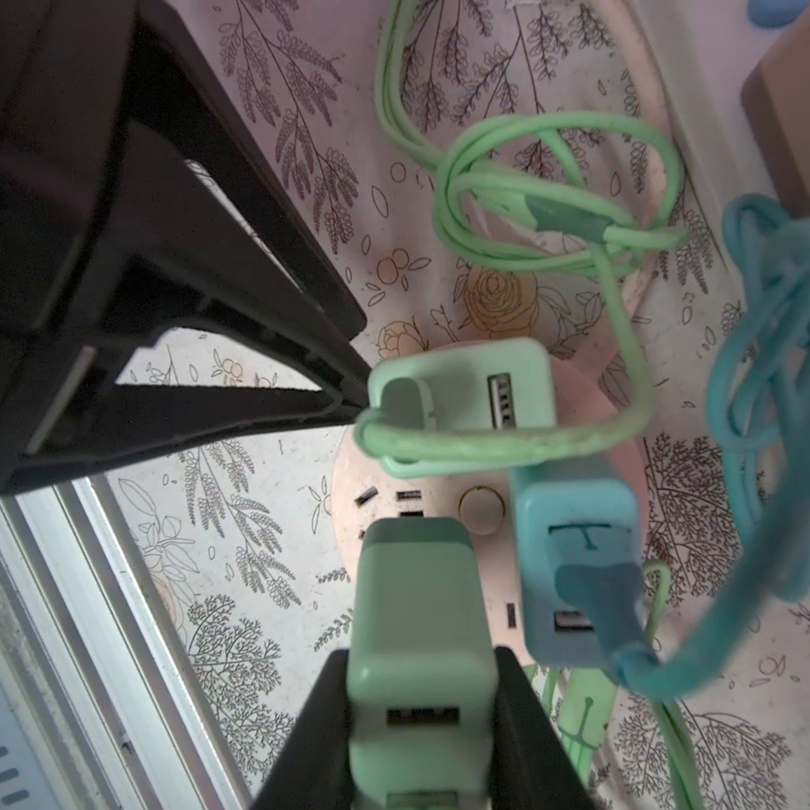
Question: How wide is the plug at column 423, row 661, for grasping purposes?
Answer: Around 2.4 cm.

